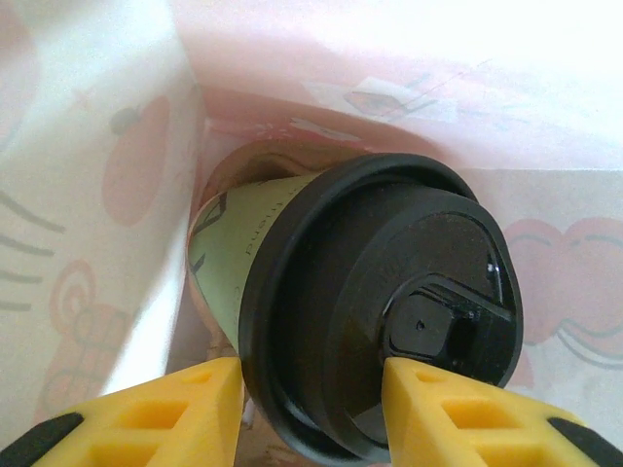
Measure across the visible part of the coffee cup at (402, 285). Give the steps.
Real size ≈ 7.9 cm
Endpoints: (247, 385), (496, 226)
Size in the image = √((496 - 247)² + (385 - 226)²) = 295 px
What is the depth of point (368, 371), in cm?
9.2
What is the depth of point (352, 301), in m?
0.09
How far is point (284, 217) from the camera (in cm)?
9.9
